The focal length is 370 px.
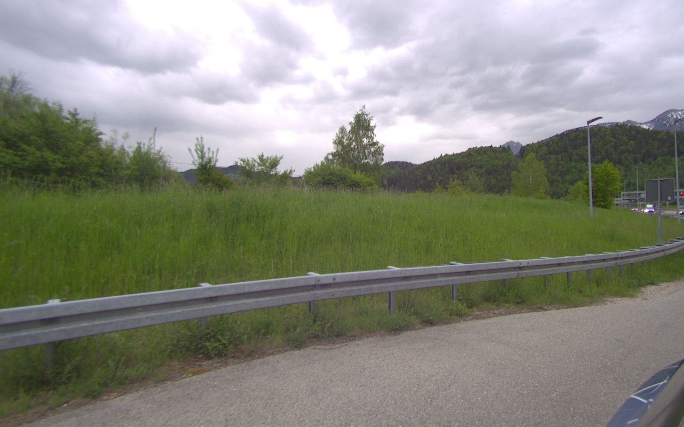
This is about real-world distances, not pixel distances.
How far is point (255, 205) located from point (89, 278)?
379 cm

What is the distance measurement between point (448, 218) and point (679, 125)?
133 feet

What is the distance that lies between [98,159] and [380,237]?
958 cm

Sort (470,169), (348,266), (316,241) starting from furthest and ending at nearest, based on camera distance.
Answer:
(470,169)
(316,241)
(348,266)

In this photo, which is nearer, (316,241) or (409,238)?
(316,241)

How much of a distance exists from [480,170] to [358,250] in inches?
1363

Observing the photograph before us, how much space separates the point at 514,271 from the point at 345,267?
2.98 m

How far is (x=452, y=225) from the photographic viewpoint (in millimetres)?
10983

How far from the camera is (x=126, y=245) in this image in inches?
248

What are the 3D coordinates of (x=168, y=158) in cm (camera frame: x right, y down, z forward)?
(-735, -226, 1583)

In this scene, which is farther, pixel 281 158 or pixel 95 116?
pixel 281 158

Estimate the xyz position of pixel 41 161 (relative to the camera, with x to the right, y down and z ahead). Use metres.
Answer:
(-8.28, -1.37, 10.31)

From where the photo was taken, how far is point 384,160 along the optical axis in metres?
43.0

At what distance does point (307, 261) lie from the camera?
7471mm

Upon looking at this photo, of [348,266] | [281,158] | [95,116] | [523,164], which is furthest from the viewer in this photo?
[523,164]

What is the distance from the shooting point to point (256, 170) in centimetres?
1659

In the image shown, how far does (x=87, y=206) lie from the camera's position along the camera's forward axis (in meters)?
7.10

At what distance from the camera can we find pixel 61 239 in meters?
5.89

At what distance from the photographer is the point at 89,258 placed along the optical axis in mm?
5820

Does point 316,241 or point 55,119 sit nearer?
point 316,241

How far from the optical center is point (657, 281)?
350 inches

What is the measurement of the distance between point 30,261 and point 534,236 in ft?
42.8

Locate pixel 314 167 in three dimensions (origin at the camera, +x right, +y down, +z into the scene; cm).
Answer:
(-163, -259, 2194)
